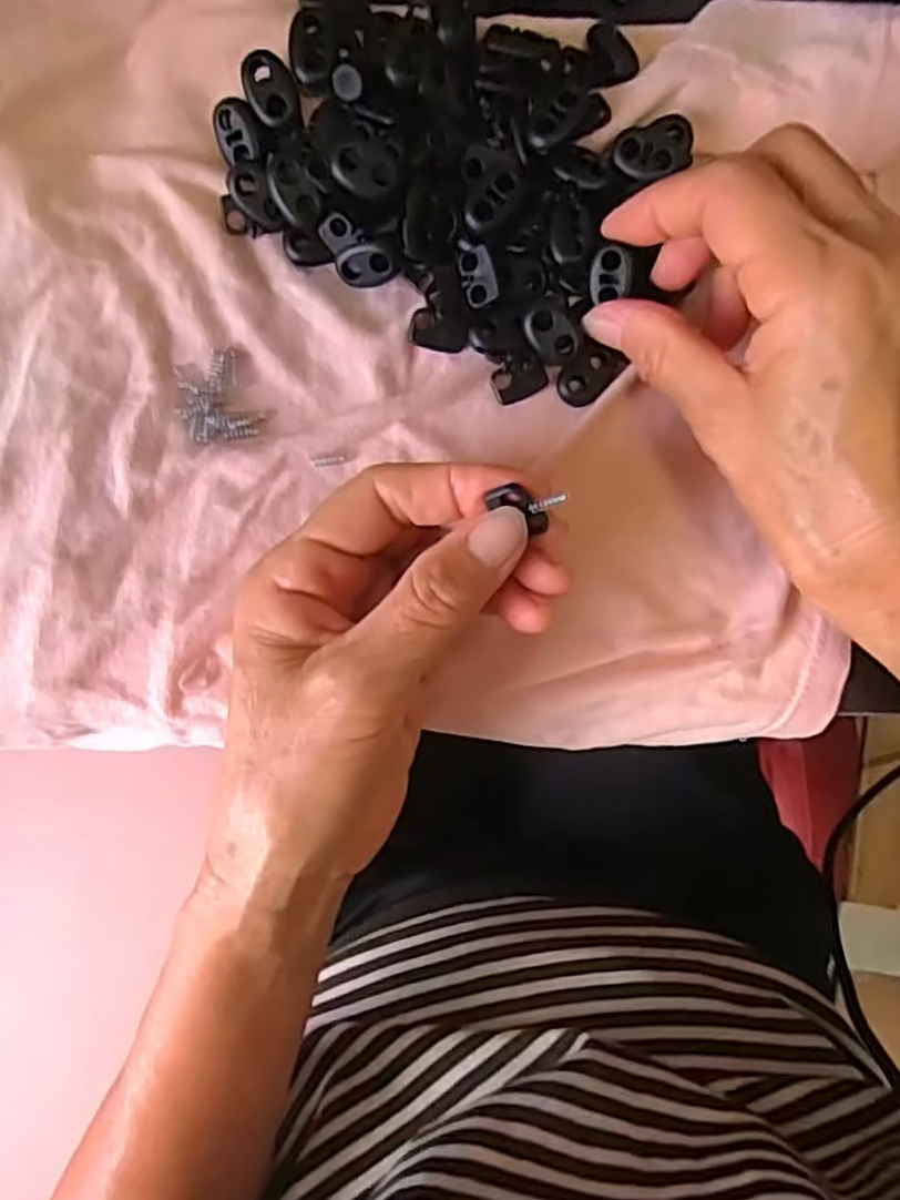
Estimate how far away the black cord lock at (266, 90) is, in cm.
23.9
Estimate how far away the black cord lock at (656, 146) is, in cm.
23.9
